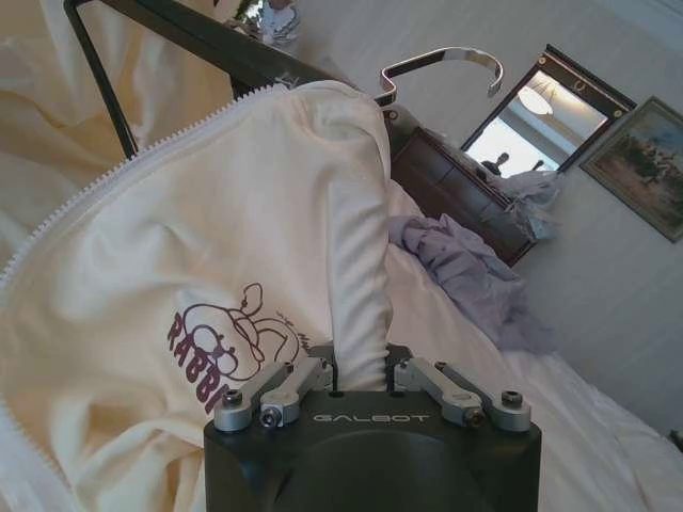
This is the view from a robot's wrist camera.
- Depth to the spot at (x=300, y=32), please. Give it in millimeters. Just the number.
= 3953
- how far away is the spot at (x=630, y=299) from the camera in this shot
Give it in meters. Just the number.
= 2.901
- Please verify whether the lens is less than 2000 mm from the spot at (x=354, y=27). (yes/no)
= No
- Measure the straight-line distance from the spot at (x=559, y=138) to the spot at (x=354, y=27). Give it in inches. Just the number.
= 79.5
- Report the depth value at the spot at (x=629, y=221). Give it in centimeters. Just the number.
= 288.7
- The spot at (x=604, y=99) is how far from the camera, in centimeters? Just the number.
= 288.3
